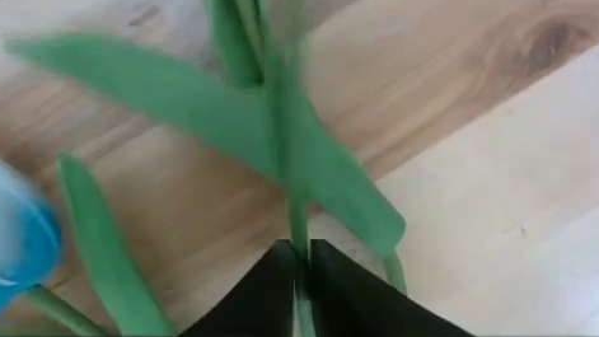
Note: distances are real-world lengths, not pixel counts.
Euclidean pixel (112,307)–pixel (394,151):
0.090 m
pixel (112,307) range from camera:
0.109 m
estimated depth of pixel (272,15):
0.106 m
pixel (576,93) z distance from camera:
0.123 m
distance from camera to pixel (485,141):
0.121 m
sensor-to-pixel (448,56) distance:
0.115 m
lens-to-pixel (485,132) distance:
0.121 m
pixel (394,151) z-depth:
0.117 m
